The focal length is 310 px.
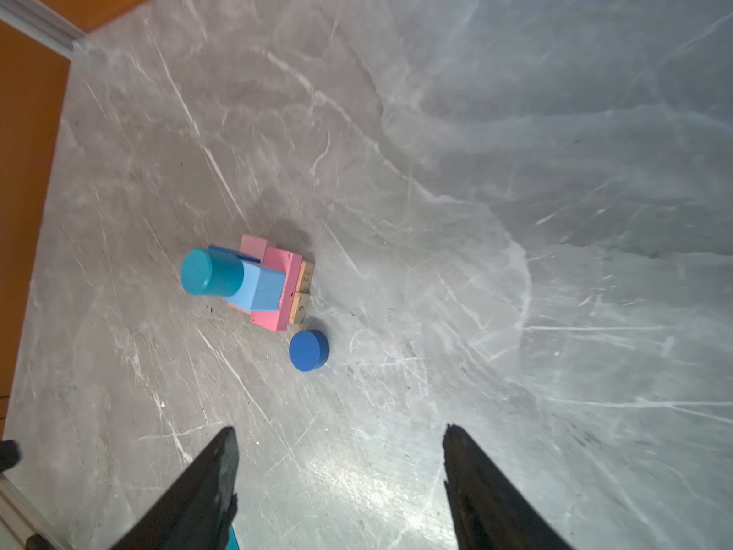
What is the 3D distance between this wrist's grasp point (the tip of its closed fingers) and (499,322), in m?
0.147

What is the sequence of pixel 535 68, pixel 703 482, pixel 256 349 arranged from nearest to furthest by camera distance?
pixel 703 482 → pixel 535 68 → pixel 256 349

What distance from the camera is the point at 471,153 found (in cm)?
22.5

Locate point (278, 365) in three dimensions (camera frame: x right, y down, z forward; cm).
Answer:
(-8.0, 7.5, 27.0)

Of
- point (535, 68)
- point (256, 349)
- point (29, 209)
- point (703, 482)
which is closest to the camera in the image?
point (703, 482)

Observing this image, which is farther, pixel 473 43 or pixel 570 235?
pixel 473 43

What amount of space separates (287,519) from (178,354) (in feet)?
0.618

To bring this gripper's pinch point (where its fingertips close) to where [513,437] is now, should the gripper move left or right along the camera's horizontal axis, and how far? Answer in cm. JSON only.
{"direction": "right", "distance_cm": 9.8}

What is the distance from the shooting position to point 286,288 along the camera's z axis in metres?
0.242

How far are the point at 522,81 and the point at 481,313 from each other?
15.0 centimetres

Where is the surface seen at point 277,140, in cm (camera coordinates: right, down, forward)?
(-9.0, -12.4, 29.6)

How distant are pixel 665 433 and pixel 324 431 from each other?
20.6 centimetres

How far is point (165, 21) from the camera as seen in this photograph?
398mm

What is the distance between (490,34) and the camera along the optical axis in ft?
0.746

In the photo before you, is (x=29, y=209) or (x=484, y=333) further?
(x=29, y=209)

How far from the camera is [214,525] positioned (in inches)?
3.05

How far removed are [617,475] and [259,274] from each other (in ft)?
0.769

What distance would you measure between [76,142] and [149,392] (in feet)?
1.402

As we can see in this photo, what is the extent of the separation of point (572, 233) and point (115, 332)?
0.487 meters

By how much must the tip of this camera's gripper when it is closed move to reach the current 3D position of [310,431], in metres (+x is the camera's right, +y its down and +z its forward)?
(-0.038, 0.072, 0.157)

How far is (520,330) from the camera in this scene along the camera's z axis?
0.203 m

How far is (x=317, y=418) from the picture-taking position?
250 millimetres

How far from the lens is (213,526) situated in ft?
0.252

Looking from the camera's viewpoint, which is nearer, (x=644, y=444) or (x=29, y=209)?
(x=644, y=444)

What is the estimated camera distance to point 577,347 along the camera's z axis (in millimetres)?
191

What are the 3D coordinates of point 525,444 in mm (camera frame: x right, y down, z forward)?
(94, 95, 196)

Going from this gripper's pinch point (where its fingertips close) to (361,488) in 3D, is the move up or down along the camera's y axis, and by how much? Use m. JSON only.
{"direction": "down", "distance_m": 0.099}
